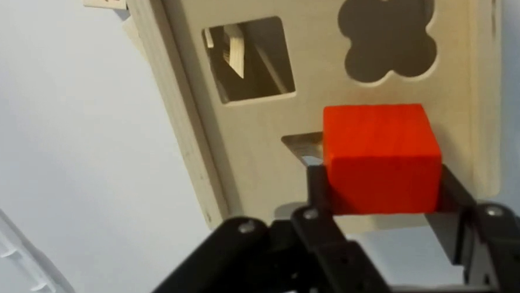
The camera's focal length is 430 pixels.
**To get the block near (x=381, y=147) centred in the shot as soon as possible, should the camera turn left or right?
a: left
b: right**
b

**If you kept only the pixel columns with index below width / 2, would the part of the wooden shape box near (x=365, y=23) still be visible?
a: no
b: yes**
a

